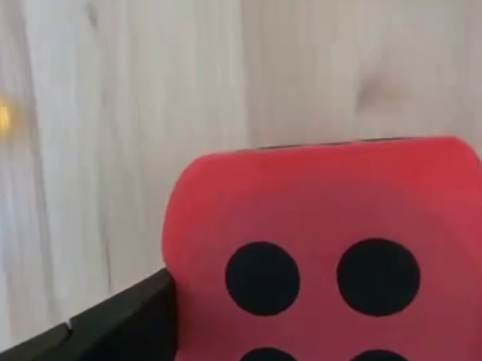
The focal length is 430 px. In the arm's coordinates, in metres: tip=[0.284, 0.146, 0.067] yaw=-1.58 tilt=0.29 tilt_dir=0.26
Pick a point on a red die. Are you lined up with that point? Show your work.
Red die: at (339, 308)
Where the gripper would land: (337, 286)
Gap right in the picture ≈ 0.000 m
Gap up in the picture ≈ -0.001 m
Picture right, in the arm's axes = (cos(yaw), sin(yaw)) = (cos(-1.58), sin(-1.58)) = (-0.009, -1.000)
Picture up, in the arm's axes = (-sin(yaw), cos(yaw)) = (1.000, -0.009)
Move = gap right · picture right + gap up · picture up = 0.000 · (-0.009, -1.000) + (-0.001) · (1.000, -0.009) = (-0.001, 0.000) m
Goal = tip + move = (0.284, 0.146) + (-0.001, 0.000) = (0.283, 0.146) m
Distance to move = √((-0.001)² + 0.000²) = 0.001 m
Lined up (within 0.02 m)? 0.001 < 0.02, so yes
